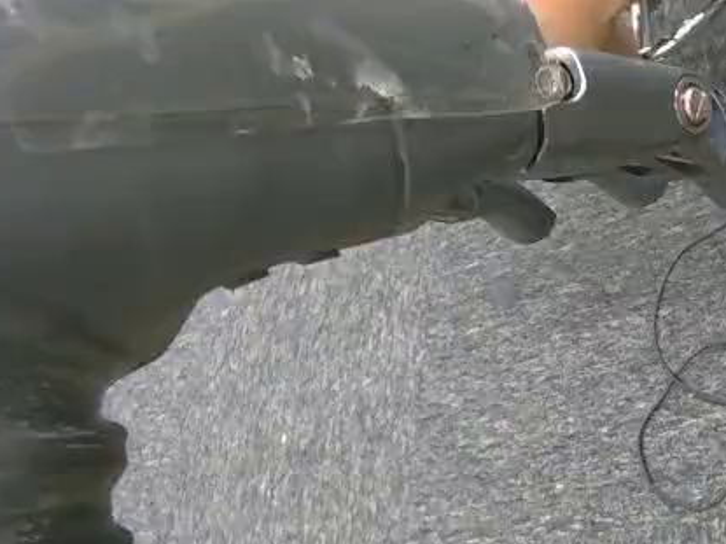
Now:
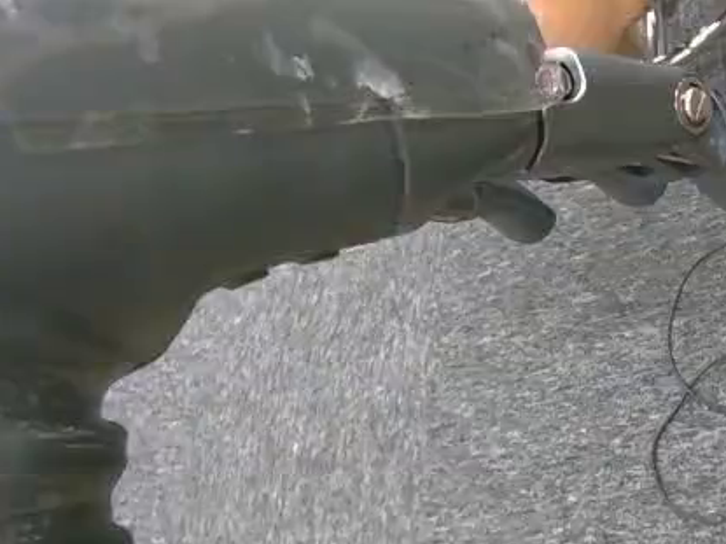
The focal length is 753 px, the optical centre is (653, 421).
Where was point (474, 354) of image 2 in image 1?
[462, 344]
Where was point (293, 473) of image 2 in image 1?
[281, 464]
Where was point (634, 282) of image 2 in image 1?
[620, 272]
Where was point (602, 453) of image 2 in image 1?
[590, 442]
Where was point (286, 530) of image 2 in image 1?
[275, 522]
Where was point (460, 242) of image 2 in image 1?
[448, 233]
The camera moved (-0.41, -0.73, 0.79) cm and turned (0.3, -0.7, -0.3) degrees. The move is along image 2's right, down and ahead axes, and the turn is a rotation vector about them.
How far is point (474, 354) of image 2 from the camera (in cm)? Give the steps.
In image 1: (462, 344)
Lens distortion: small
Corrected for the turn = (462, 344) rotated by (-0.3, 0.7, 0.3) degrees = (472, 347)
Parallax in y = 347 - 354 = -7 px, too small to triangulate
Depth ≈ 90.3 cm
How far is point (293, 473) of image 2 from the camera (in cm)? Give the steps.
In image 1: (281, 464)
Lens distortion: small
Corrected for the turn = (281, 464) rotated by (-0.3, 0.7, 0.3) degrees = (292, 466)
Parallax in y = 466 - 473 = -7 px, too small to triangulate
Depth ≈ 99.5 cm
